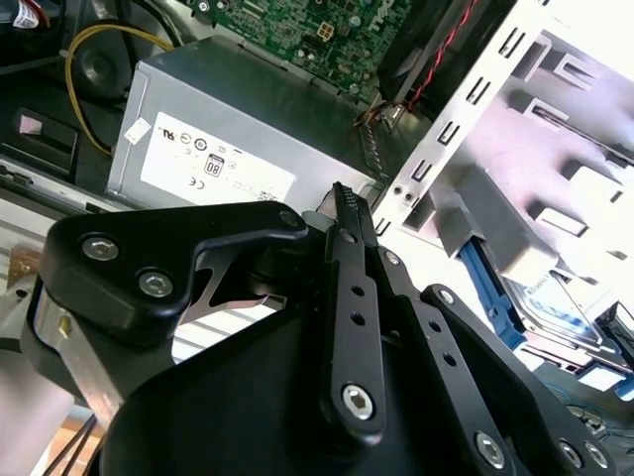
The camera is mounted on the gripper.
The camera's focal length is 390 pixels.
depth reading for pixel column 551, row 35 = 30.5cm
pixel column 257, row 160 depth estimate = 21.1cm
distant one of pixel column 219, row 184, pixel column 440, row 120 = pixel column 219, row 184
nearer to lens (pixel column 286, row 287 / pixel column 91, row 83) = pixel column 286, row 287
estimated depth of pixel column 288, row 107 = 24.3cm
